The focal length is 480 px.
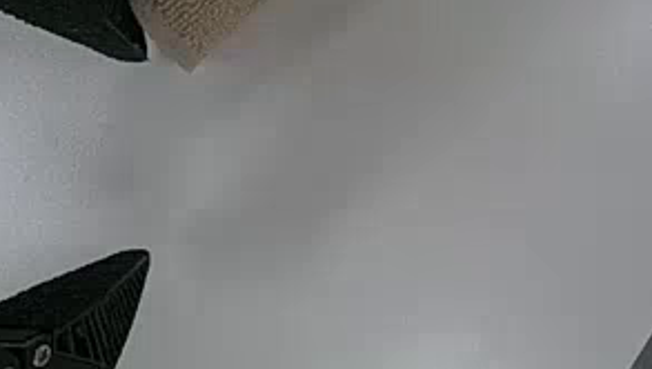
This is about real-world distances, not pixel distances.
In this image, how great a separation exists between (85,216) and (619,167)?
0.245 m

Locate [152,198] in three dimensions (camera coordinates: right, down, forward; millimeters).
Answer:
(-75, 6, 209)

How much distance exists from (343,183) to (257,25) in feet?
0.255

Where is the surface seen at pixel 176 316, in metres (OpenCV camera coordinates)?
(-0.067, 0.059, 0.221)

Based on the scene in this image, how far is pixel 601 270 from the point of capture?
0.780 ft

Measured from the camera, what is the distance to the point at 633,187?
0.231 meters

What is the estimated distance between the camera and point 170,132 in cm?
20.5

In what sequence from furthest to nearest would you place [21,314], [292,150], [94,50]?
1. [292,150]
2. [94,50]
3. [21,314]

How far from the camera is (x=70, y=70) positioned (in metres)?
0.196

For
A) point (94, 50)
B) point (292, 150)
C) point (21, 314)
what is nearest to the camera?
point (21, 314)

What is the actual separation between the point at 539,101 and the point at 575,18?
40 mm

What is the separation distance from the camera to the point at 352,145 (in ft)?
0.701

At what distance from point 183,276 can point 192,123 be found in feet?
0.225

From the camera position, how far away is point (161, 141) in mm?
205

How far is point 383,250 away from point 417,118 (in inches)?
2.43

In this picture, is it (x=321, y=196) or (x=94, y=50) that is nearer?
(x=94, y=50)

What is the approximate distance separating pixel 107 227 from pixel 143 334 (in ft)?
0.168

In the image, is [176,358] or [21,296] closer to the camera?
[21,296]

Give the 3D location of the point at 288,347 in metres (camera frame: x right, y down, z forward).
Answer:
(-0.018, 0.075, 0.229)

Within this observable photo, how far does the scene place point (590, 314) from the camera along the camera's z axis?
0.242 metres

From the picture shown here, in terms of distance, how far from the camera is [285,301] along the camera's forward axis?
0.737 feet

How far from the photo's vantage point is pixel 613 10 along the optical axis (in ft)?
0.699
